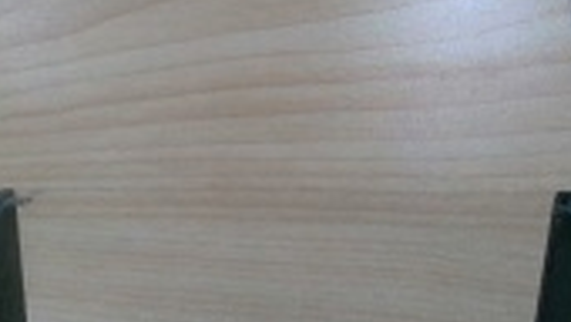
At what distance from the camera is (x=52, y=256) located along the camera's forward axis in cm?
15.3

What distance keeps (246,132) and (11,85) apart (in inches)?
2.68

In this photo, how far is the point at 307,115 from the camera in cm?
17.3

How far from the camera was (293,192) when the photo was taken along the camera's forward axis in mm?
158

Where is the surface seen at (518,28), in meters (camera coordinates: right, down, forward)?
(0.056, -0.032, 0.185)

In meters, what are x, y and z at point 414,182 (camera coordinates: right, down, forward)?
(0.027, 0.005, 0.157)

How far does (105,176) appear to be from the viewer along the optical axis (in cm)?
16.7

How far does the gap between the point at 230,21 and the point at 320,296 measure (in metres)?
0.089

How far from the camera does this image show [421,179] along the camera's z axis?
0.516ft

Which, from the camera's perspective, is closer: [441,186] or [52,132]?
[441,186]

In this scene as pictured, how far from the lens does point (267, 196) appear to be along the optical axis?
15.8 centimetres

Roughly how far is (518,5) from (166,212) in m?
0.104

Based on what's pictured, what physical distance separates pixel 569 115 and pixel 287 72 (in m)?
0.065

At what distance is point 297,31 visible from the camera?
7.60 inches

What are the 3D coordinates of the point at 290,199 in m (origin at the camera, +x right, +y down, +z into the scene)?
(0.001, 0.008, 0.157)

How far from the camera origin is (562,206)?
0.095 metres

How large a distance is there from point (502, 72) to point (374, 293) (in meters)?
0.067

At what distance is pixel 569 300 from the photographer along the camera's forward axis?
0.093m

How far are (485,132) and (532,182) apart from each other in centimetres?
1.6
